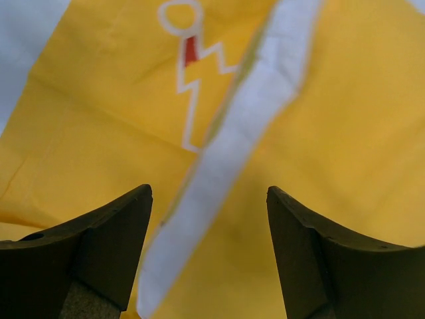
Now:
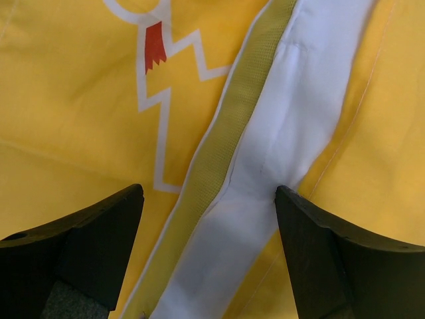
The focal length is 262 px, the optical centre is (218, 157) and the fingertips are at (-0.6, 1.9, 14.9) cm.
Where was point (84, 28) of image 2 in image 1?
[147, 38]
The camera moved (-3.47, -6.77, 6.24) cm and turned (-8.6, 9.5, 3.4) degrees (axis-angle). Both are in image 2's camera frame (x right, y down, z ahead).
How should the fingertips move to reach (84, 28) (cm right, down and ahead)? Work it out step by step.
Same point in image 1: (147, 38)
Lens distortion: small
Without the rotation = (147, 38) rotated by (8.6, -9.5, -3.4) degrees = (79, -17)
Disparity in y = -17 - 28 = -45 px
Pixels from centre = -17 - 157 = -174 px
Depth = (focal length * move down - pixels from centre * move ahead) / disparity = (262 * (-6.77) - (-174) * 6.24) / (-45) = (-1773.74 - (-1085.76)) / (-45) = -687.98 / (-45) = 15.3 cm
Right of the camera: about -8.0 cm
Down from the camera: about -7.6 cm
From the fingertips = (right, down, depth) - fingertips = (-8.0, -7.6, 15.3) - (-0.6, 1.9, 14.9) = (-7.4, -9.5, 0.4) cm
Would closing now pinch that exact spot? no
